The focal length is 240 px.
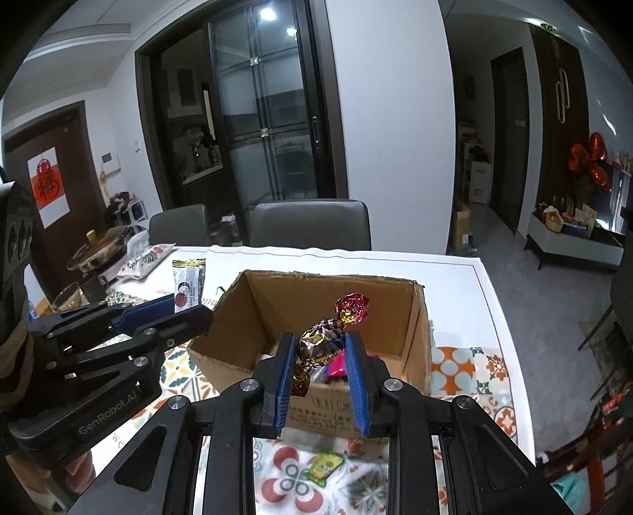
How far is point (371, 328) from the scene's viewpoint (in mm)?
325

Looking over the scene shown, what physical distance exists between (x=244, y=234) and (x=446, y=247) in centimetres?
142.7

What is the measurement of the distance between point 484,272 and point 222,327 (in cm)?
56.8

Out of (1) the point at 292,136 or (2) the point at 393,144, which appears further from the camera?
(1) the point at 292,136

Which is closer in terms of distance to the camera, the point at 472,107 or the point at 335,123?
the point at 335,123

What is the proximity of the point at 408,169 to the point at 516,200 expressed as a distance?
1922 mm

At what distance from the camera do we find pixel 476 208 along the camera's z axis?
266.9 cm

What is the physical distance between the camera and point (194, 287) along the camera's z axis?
0.153 m

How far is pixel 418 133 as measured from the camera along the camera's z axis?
102.5cm

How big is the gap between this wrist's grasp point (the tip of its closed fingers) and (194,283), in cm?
9.6

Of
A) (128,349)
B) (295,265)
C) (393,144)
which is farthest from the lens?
(393,144)

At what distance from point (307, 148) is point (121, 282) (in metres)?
1.206

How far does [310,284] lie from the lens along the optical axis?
1.006ft

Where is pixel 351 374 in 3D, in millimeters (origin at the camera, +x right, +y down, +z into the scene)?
(13, 42, 95)

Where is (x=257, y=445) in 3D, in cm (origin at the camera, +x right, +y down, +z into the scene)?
(-8.3, 23.0, 25.7)

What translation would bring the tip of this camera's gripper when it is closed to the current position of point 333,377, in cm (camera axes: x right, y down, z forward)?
(1.7, 10.7, 18.4)

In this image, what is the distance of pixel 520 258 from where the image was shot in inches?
66.12

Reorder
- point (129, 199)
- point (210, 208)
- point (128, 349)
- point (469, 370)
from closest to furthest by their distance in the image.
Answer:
point (128, 349), point (469, 370), point (129, 199), point (210, 208)

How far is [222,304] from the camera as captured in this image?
0.279 meters

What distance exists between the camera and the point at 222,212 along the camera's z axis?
97.37 inches

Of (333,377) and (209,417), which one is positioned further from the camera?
(333,377)

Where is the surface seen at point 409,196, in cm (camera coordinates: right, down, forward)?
(49.3, -42.2, 123.7)

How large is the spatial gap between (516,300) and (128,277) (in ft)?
7.069

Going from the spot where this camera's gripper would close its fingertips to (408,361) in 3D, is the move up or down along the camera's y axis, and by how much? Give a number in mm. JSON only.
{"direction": "down", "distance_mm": 81}

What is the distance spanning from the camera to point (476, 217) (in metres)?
2.454

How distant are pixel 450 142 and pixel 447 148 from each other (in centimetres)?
4.1

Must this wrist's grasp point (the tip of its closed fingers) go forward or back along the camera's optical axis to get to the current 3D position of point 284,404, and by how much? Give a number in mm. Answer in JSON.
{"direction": "back", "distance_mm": 51}
